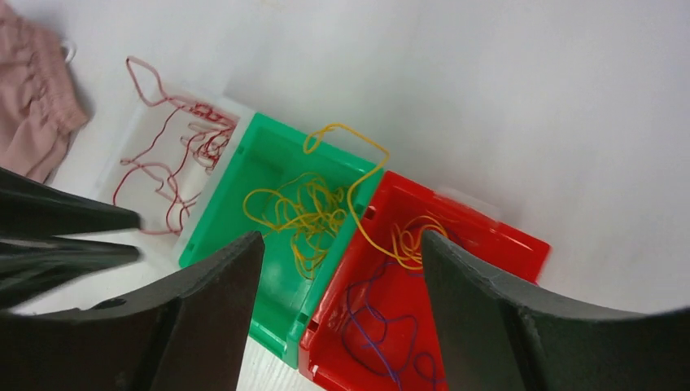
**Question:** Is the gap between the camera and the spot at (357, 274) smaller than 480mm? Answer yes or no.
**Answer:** Yes.

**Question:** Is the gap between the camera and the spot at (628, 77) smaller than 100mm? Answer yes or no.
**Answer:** No.

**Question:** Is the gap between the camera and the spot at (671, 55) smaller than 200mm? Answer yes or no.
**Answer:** No.

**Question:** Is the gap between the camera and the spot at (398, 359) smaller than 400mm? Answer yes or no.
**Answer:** Yes.

